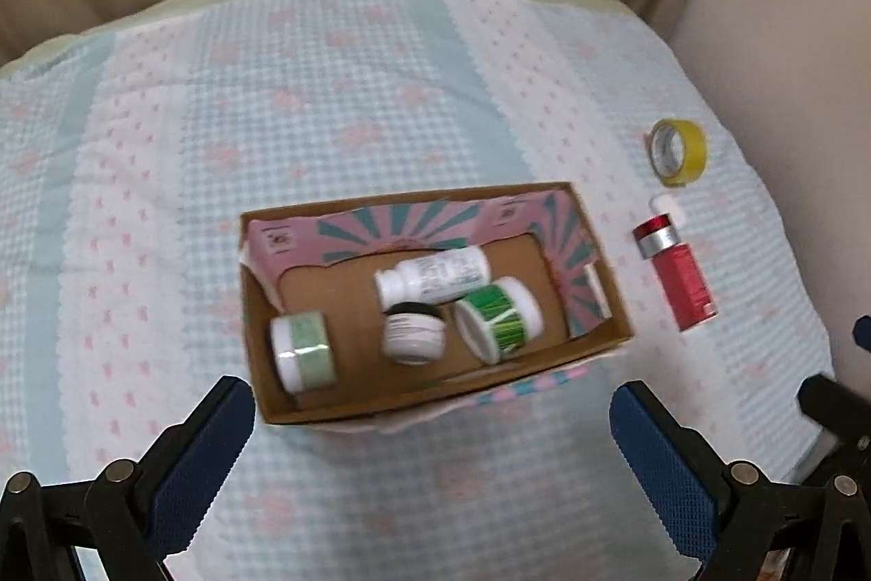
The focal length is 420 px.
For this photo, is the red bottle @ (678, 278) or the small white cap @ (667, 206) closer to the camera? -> The red bottle.
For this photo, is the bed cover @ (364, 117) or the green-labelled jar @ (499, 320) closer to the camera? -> The green-labelled jar.
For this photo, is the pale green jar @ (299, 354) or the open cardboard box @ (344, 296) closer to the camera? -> The pale green jar.
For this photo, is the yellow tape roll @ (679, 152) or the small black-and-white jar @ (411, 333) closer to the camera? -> The small black-and-white jar.
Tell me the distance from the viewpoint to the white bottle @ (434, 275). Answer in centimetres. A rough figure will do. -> 40 centimetres.
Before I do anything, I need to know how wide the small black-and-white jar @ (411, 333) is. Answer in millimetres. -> 54 millimetres.
